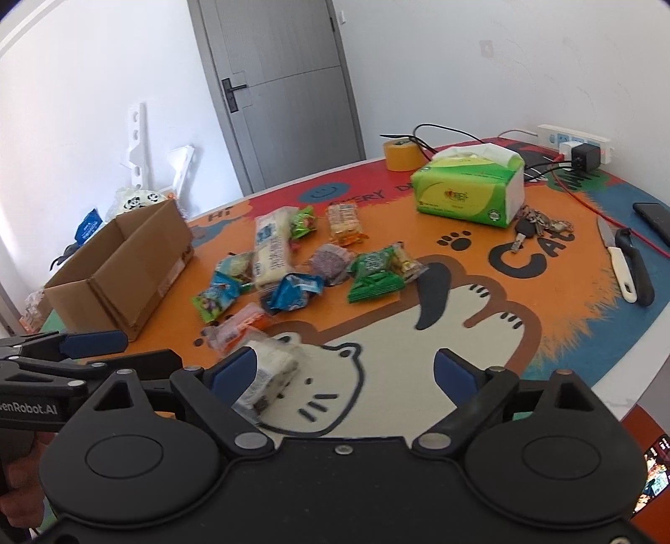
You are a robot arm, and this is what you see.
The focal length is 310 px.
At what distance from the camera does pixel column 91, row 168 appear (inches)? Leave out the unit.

59.6

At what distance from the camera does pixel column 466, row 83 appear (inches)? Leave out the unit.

31.7

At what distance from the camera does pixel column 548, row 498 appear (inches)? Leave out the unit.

1.3

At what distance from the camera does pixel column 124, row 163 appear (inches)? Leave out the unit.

62.8

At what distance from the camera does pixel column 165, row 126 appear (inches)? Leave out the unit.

62.3

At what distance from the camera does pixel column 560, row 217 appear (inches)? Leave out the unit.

13.8

